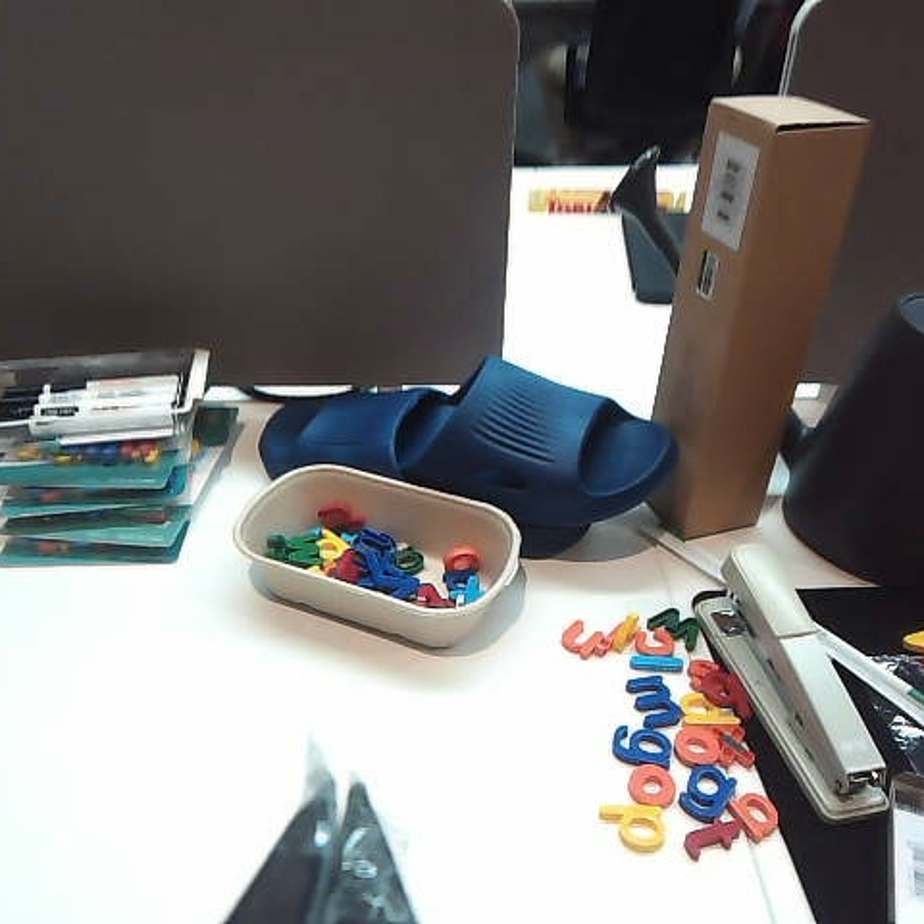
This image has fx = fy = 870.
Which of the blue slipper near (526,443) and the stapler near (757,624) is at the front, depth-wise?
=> the stapler
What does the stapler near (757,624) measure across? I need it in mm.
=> 51 millimeters
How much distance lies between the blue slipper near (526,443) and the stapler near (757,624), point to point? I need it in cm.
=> 18.3 centimeters
